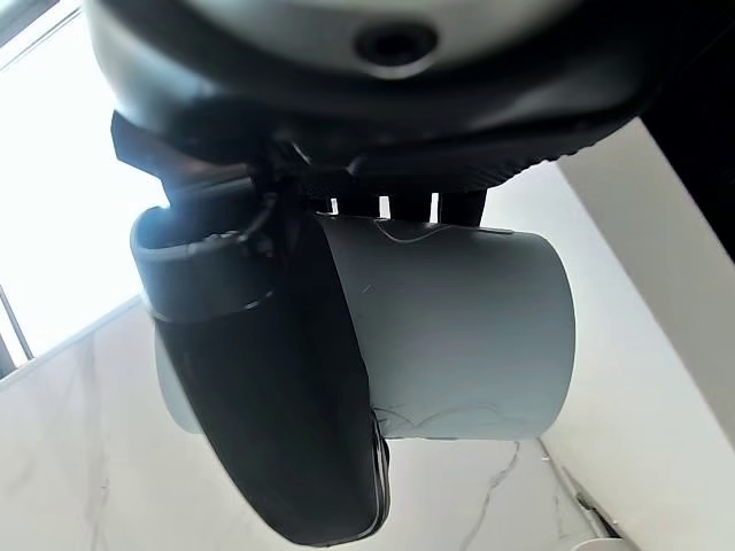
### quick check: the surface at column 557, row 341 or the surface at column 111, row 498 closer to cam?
The surface at column 557, row 341.

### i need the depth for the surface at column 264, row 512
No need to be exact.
About 8 cm.

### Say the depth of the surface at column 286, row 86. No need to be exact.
About 5 cm.

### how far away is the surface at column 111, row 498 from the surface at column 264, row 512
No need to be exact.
About 91 cm.

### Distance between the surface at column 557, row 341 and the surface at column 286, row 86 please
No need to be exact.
About 9 cm.

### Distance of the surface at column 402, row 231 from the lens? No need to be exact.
About 10 cm.

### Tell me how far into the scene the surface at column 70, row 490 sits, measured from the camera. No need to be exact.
About 74 cm.

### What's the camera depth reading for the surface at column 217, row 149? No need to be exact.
About 6 cm.

